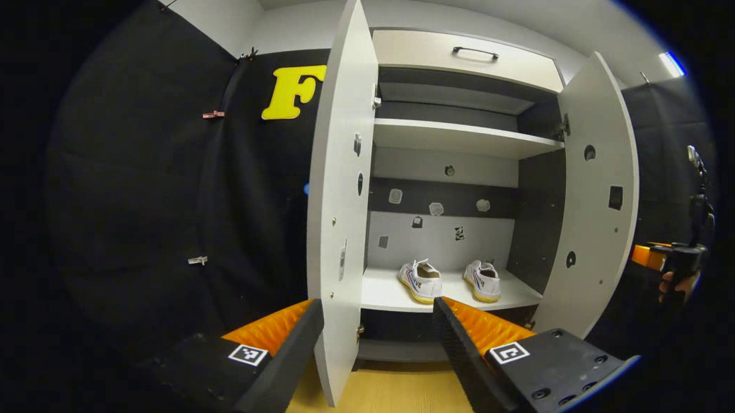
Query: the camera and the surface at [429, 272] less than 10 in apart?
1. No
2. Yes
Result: 1. No
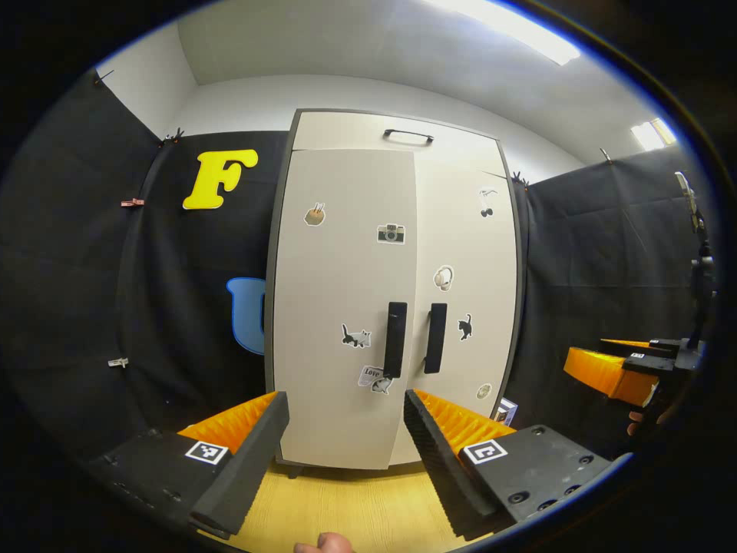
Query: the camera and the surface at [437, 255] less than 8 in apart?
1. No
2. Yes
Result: 1. No
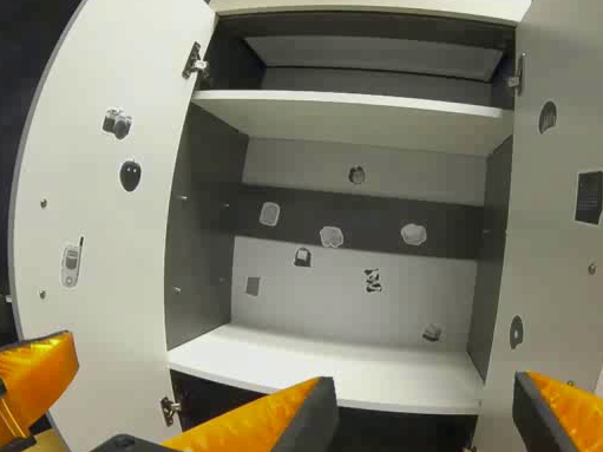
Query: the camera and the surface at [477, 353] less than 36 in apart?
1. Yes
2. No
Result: 1. Yes
